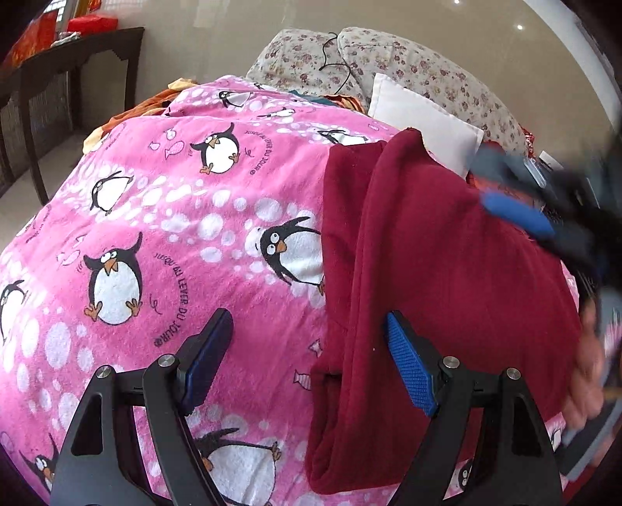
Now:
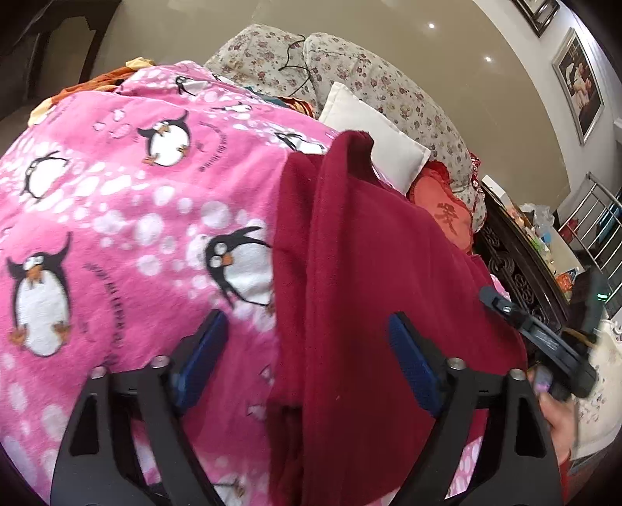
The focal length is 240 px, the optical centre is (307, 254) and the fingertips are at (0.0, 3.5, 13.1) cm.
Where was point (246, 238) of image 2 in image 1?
[297, 227]
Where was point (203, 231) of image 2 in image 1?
[258, 224]
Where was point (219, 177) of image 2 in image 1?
[267, 177]
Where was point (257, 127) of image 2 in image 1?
[300, 128]
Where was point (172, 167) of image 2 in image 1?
[226, 174]
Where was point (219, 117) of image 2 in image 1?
[262, 124]
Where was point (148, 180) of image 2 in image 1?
[206, 187]
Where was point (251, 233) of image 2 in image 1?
[301, 223]
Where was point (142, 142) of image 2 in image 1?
[197, 155]
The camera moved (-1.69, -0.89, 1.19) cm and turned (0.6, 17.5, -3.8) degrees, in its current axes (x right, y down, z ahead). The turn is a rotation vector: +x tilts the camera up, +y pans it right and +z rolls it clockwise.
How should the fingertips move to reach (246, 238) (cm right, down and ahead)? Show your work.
In image 1: (297, 227)
Lens distortion: small
Corrected for the turn = (297, 227) rotated by (-0.6, -17.5, 3.8) degrees = (222, 225)
Shift in x = 222 - 246 = -24 px
Pixels from centre = 222 - 307 = -85 px
Depth = (focal length × move right - pixels from centre × move ahead) / shift = (240 × (-1.69) - (-85) × 1.19) / (-24) = (-405.6 - (-101.15)) / (-24) = -304.45 / (-24) = 12.7 cm
Right of the camera = (x - centre x) × depth / focal length = (246 - 307) × 12.7 / 240 = -3.2 cm
Down from the camera = (y - centre y) × depth / focal length = (238 - 254) × 12.7 / 240 = -0.8 cm
From the fingertips = (right, down, depth) - fingertips = (-3.2, -0.8, 12.7) - (0.0, 3.5, 13.1) = (-3.2, -4.3, -0.4) cm
Between the fingers? no
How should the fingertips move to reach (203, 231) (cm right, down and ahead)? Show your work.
In image 1: (258, 224)
Lens distortion: too large to triangulate
Estimated depth ≈ 12.6 cm
Right of the camera ≈ -5.9 cm
Down from the camera ≈ -1.3 cm
From the fingertips = (right, down, depth) - fingertips = (-5.9, -1.3, 12.6) - (0.0, 3.5, 13.1) = (-5.9, -4.8, -0.5) cm
Between the fingers? no
